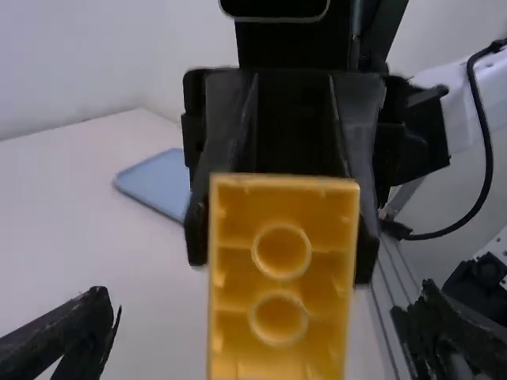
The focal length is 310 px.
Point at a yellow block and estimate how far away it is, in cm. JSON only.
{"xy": [283, 229], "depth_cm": 6.6}
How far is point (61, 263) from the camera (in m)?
0.35
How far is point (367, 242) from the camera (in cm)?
7.3
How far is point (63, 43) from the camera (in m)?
0.54
